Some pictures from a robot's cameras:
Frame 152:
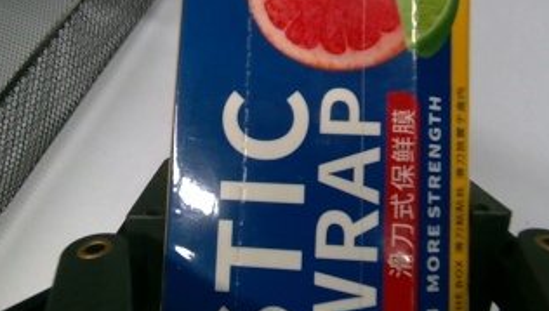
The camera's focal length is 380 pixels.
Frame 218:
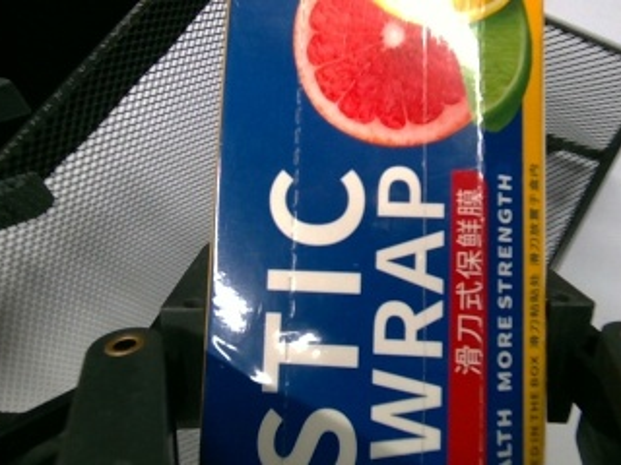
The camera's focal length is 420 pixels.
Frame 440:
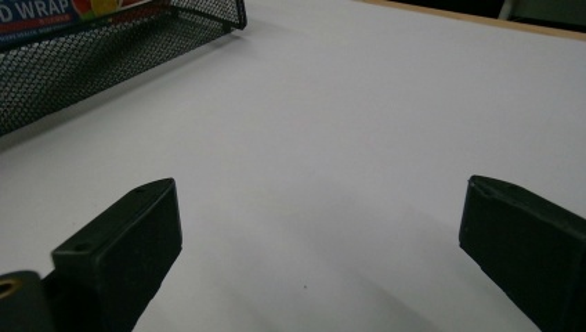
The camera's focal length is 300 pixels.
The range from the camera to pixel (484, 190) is 81 mm.
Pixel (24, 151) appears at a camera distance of 208 mm.
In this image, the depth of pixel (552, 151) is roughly 174 mm.
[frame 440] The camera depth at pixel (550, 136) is 183 mm.
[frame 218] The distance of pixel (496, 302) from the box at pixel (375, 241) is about 23 mm.
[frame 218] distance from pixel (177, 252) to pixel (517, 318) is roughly 273 mm
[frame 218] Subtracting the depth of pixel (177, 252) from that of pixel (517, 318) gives -240 mm.
